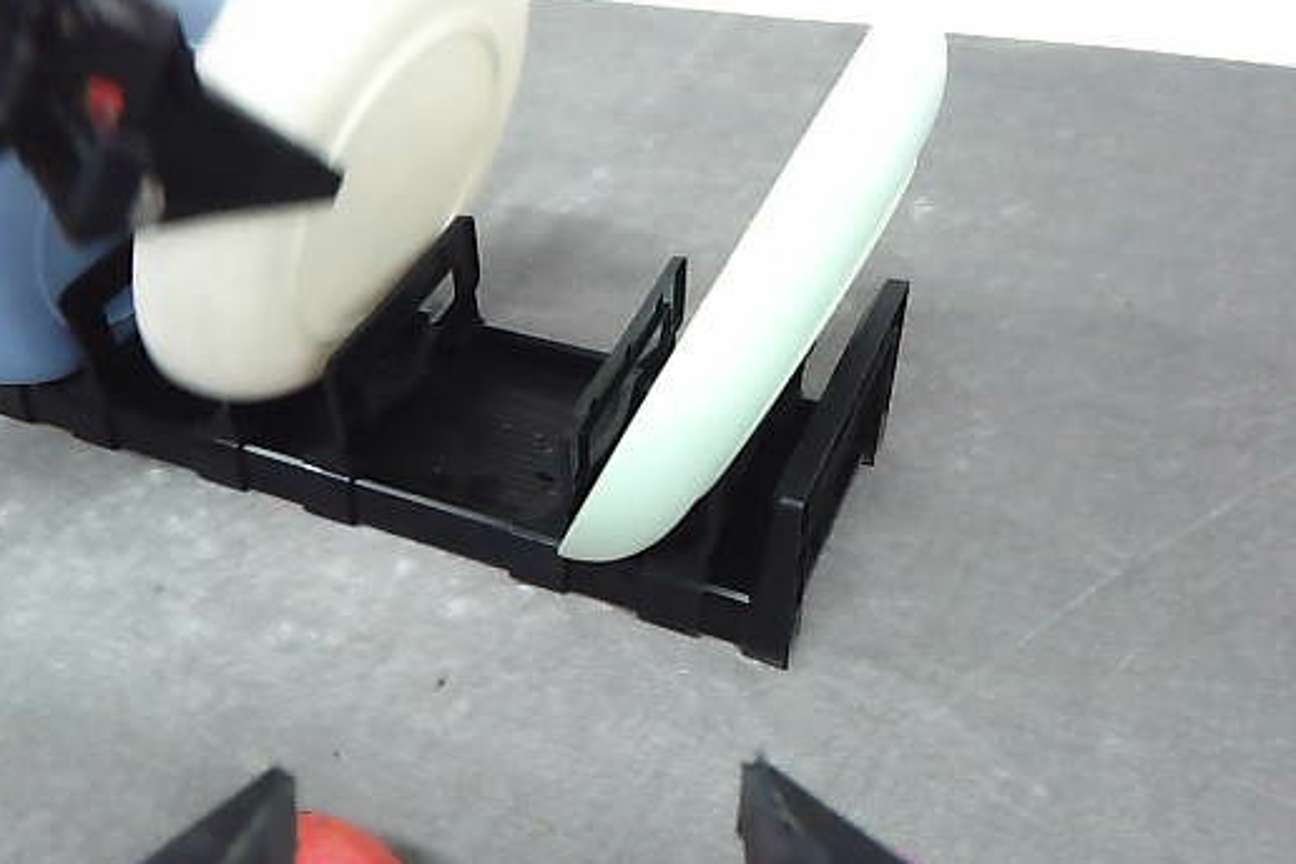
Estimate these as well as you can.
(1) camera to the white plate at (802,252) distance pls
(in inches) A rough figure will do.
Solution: 11 inches
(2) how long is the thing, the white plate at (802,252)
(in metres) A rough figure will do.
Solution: 0.16 metres
